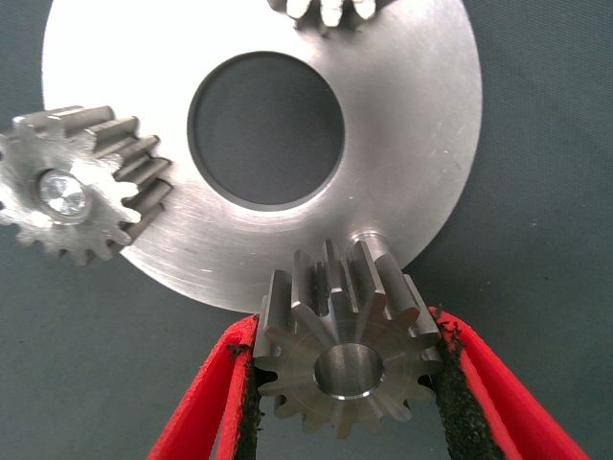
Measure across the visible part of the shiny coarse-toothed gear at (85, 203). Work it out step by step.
Physical span ≈ 4.4 cm
Edges: (85, 108), (85, 264)
Span in pixels = 264 - 108 = 156 px
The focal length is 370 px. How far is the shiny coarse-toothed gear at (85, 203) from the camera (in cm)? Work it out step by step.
Depth = focal length × physical span / span in pixels = 370 × 4.4 / 156 = 10.4 cm
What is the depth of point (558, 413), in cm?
18.0
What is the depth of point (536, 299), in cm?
15.5
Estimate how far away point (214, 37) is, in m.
0.108
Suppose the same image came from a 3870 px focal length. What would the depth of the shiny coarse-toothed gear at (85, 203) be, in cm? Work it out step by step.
Depth = focal length × physical span / span in pixels = 3870 × 4.4 / 156 = 109.2 cm
